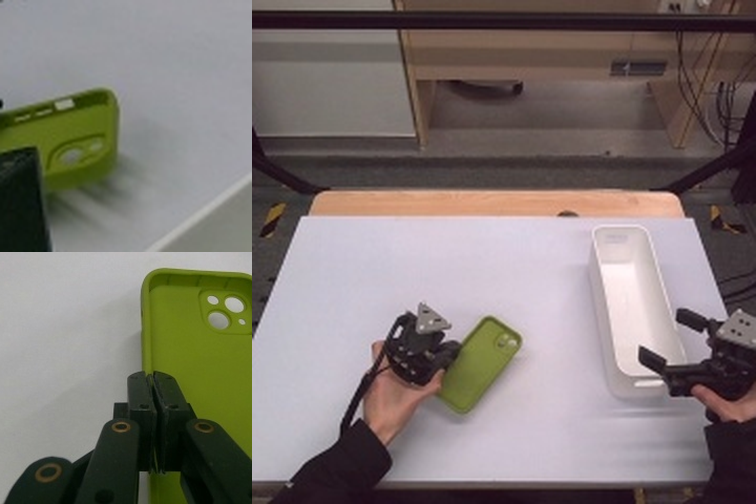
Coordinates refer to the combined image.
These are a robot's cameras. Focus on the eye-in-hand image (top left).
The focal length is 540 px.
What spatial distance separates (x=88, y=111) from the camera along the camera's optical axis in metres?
0.344

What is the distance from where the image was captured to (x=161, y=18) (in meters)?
0.545

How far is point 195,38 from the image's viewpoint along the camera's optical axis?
1.586ft

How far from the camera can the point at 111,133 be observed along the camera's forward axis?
0.305 m

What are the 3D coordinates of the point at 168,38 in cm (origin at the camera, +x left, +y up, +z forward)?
(-3.9, 7.9, 49.7)

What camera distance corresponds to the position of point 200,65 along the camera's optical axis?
437mm

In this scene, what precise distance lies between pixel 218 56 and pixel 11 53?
0.208 metres

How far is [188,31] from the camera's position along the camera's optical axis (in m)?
0.502

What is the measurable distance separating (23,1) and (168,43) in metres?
0.263

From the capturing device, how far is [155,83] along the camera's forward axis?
429 millimetres

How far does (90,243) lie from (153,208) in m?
0.037

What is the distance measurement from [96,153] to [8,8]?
416 millimetres

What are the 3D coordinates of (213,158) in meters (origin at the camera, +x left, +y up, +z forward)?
(-0.053, -0.020, 0.328)

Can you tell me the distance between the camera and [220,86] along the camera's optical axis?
40.1 cm

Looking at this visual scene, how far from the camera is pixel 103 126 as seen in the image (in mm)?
323

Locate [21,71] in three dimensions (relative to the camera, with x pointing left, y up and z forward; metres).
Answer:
(0.087, 0.048, 0.510)
